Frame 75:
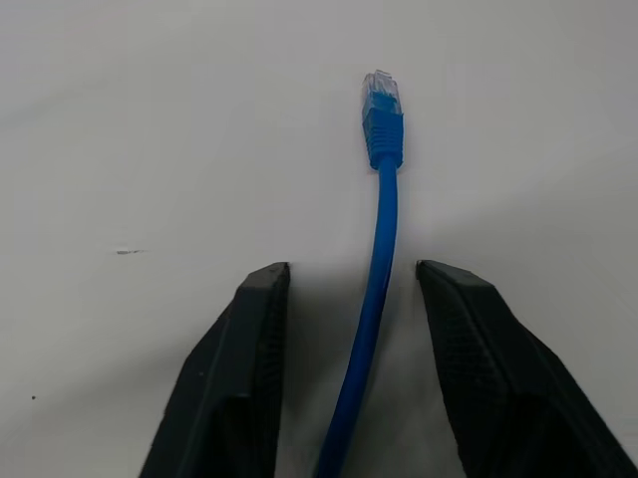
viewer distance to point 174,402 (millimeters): 62
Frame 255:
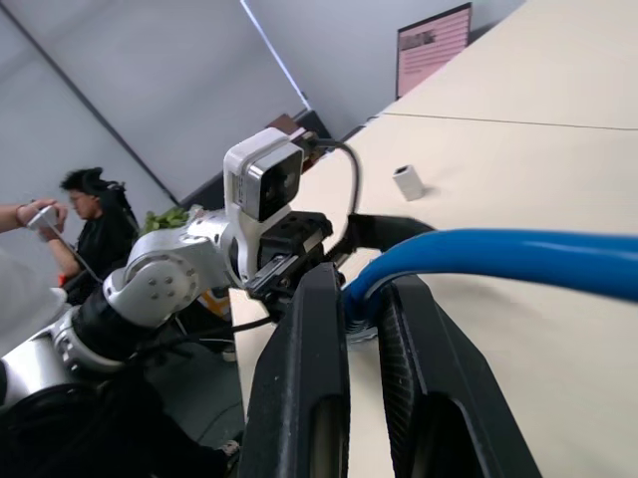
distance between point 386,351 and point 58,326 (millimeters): 324
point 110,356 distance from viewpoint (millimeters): 305
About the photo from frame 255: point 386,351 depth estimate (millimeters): 75
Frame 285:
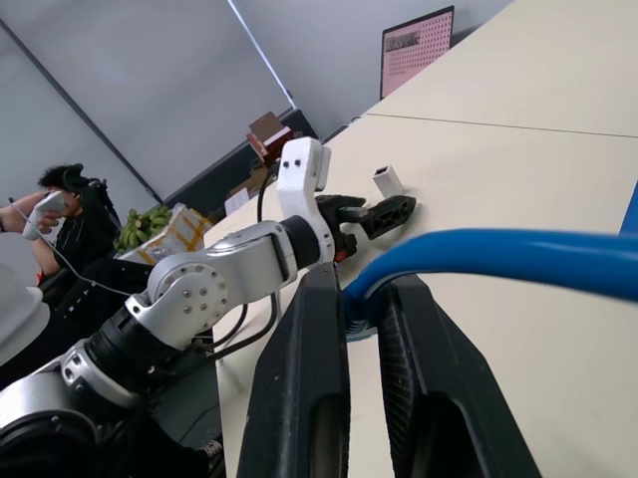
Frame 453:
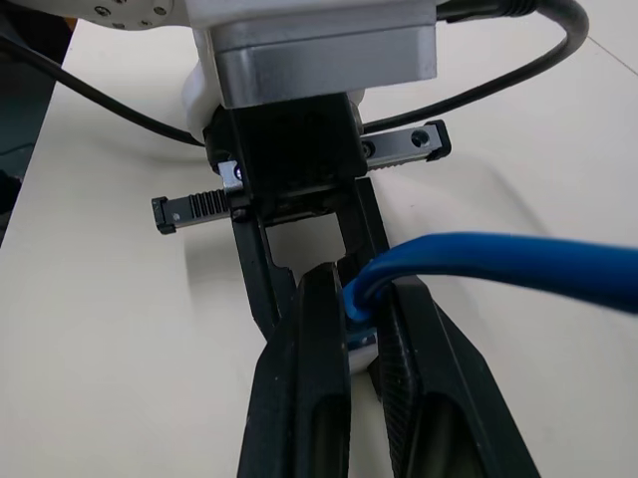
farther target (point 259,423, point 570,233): point 570,233
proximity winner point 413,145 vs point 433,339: point 433,339
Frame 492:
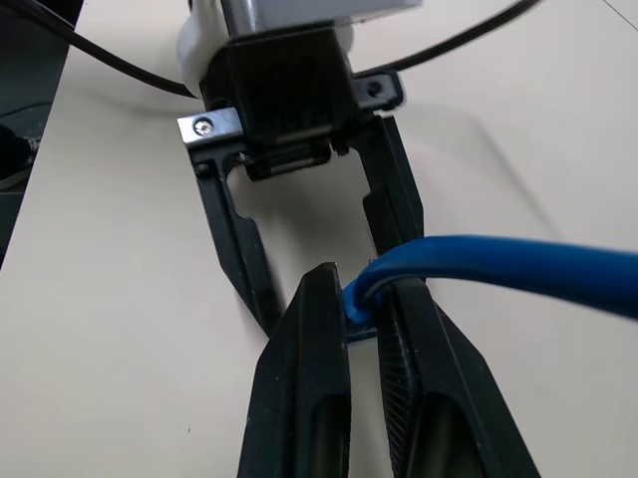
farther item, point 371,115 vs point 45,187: point 45,187
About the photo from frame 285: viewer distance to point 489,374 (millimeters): 64
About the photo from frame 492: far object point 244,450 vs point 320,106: point 320,106
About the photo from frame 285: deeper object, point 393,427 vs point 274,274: point 274,274
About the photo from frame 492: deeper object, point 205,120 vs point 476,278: point 205,120
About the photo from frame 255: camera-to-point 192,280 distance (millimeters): 296
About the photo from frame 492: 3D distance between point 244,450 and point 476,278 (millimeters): 41
